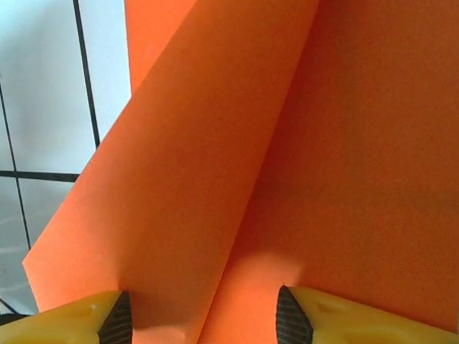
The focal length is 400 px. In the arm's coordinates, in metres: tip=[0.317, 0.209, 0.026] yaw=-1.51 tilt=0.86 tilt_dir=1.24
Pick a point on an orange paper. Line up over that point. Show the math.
Orange paper: pixel (146, 226)
Going straight down, the gripper lands at: (218, 302)
Error right in the image ~ -0.011 m
Error up in the image ~ 0.020 m
Image right, in the arm's axes = (cos(yaw), sin(yaw)) = (cos(-1.51), sin(-1.51)) = (0.061, -0.998)
Image up, in the arm's axes = (-sin(yaw), cos(yaw)) = (0.998, 0.061)
Move = error right * image right + error up * image up = -0.011 * (0.061, -0.998) + 0.020 * (0.998, 0.061) = (0.019, 0.012) m
Target = tip + move = (0.317, 0.209) + (0.019, 0.012) = (0.336, 0.221) m
Distance to move = sqrt(0.019**2 + 0.012**2) = 0.022 m
Lined up before the move (within 0.02 m)? 0.022 >= 0.02, so no
